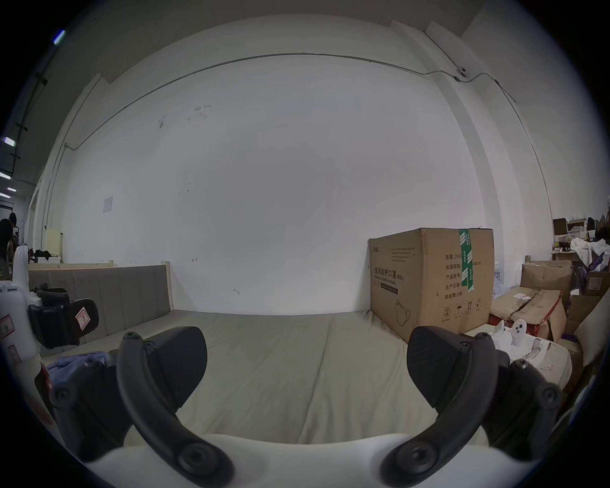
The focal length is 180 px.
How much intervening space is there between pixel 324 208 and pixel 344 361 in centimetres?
93.5

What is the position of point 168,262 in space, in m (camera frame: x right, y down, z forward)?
(-1.077, 0.142, 1.159)

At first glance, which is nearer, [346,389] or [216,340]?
[346,389]

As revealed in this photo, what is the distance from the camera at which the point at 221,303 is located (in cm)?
116.0

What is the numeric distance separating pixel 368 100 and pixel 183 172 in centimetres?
176.8

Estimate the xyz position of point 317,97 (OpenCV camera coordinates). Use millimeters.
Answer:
(114, -1324, 1268)

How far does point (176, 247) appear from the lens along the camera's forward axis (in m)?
1.177

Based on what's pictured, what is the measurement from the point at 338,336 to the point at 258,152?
1.326 metres

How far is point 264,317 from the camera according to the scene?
43.25 inches

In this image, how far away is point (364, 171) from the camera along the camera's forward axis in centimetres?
122.9

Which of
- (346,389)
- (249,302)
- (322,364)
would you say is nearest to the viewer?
(346,389)

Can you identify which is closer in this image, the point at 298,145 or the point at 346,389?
the point at 346,389

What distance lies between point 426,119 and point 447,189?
776mm

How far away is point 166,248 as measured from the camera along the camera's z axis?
3.851ft

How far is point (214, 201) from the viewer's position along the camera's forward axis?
3.951ft

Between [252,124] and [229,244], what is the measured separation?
1001mm

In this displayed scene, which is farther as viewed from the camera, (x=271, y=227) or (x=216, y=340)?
(x=271, y=227)

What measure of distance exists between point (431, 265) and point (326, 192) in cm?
84.5

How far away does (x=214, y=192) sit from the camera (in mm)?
1208

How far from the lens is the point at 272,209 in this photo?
120.8cm

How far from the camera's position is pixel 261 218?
120.3cm

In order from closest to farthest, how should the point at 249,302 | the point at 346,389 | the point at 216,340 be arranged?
1. the point at 346,389
2. the point at 216,340
3. the point at 249,302

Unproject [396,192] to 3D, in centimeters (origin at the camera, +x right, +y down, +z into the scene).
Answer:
(69.9, -39.4, 122.1)
